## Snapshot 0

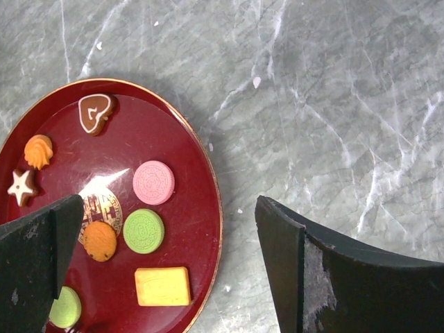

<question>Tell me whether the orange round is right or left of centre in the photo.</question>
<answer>left</answer>
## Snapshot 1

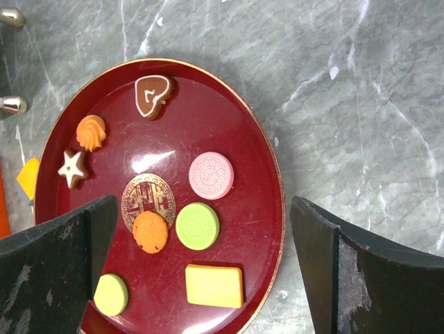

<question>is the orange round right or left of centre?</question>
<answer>left</answer>
